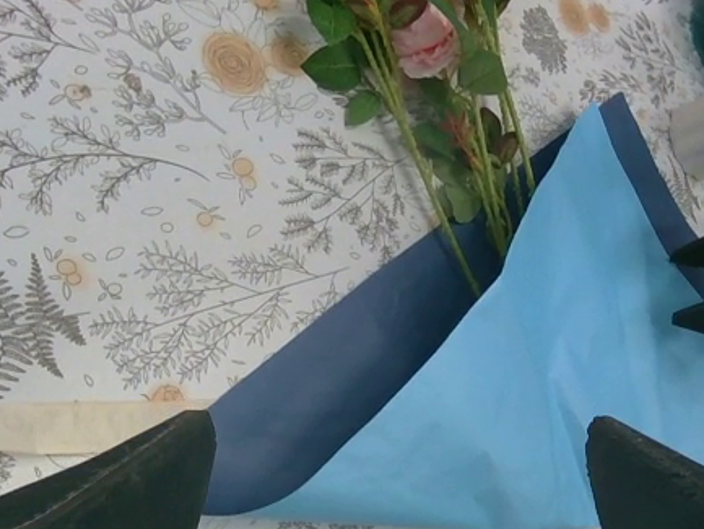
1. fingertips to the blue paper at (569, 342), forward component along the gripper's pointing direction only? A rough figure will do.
23cm.
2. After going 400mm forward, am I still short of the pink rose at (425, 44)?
No.
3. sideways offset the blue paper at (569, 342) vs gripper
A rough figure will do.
13cm right.
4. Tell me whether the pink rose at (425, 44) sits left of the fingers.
No.
